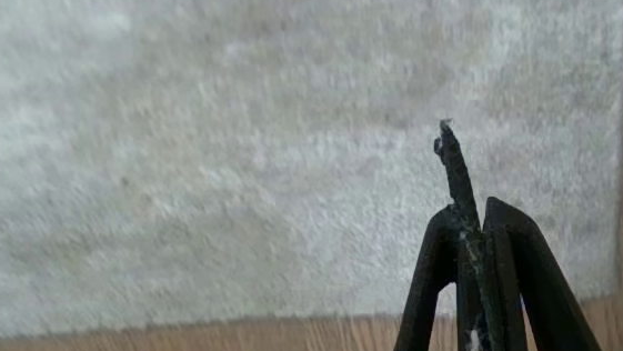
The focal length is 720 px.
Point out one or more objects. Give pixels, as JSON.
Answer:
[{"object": "thin dark strip", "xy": [454, 163]}]

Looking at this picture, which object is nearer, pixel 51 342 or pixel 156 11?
pixel 156 11

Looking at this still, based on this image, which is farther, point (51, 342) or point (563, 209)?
point (51, 342)

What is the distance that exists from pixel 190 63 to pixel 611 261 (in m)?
0.306

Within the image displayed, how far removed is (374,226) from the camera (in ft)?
1.585

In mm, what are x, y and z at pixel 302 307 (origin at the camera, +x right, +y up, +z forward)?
(-5, -93, 508)

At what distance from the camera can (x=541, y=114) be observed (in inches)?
17.47

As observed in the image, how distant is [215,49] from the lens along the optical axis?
47.8cm

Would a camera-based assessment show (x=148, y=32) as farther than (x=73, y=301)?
No

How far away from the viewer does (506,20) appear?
0.439m

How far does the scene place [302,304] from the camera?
0.508m

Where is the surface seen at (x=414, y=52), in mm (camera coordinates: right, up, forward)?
(65, 76, 455)

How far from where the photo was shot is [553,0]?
0.430 metres

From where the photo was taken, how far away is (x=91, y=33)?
1.603ft

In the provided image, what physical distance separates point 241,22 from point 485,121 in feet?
0.537

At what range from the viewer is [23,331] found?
55.5cm

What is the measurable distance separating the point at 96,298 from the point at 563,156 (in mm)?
340

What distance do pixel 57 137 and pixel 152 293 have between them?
122 millimetres
